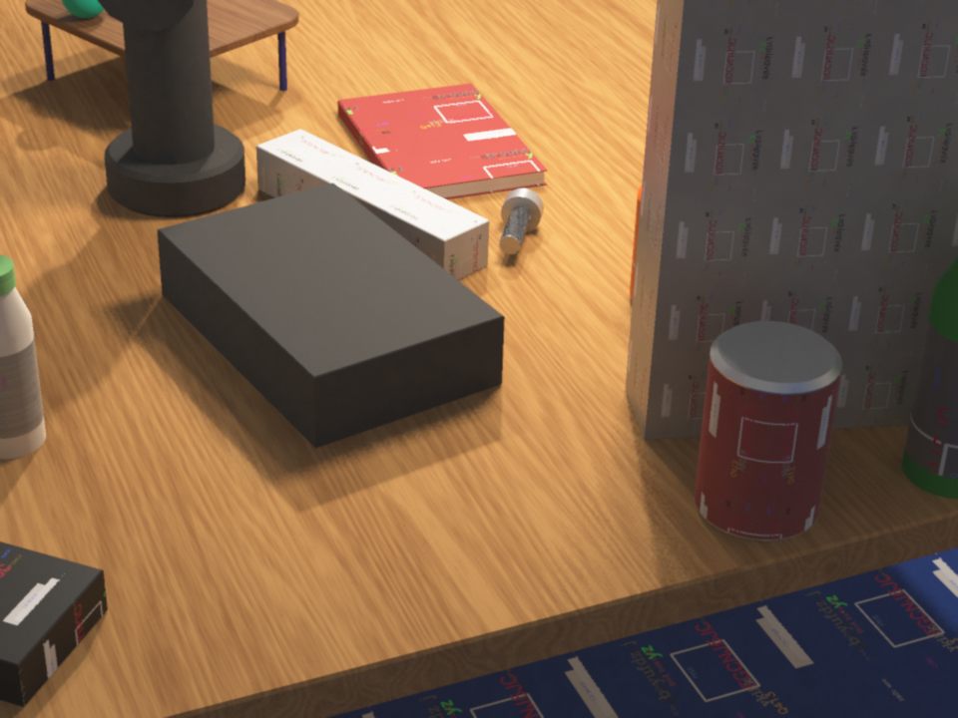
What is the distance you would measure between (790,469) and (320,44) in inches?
31.26

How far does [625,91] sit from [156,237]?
46.4 cm

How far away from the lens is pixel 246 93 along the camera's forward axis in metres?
1.570

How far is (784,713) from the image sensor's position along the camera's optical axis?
1854 millimetres

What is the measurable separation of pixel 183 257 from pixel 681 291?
0.347 meters

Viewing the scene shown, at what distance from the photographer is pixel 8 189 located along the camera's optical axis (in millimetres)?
1407

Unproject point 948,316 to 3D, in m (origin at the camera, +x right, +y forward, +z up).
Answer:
(0.269, 1.045, 0.024)

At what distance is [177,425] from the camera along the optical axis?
1144 mm

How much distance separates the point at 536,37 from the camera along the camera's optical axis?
1692 mm

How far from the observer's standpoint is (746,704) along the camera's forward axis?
186.4cm

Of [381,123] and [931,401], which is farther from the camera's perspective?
[381,123]

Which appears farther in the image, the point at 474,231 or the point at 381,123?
the point at 381,123

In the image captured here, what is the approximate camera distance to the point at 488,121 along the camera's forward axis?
1.503 meters

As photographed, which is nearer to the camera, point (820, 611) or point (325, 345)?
point (325, 345)

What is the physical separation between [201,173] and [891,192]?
1.765ft

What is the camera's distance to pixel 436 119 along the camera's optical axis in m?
1.504

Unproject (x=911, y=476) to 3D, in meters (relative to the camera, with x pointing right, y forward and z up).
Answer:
(0.263, 1.111, -0.071)
